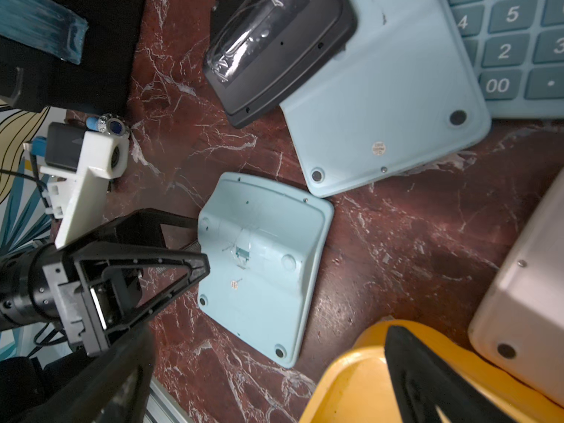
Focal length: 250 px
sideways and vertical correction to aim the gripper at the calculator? 144 mm to the right, then 102 mm up
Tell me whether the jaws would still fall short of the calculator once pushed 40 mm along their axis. yes
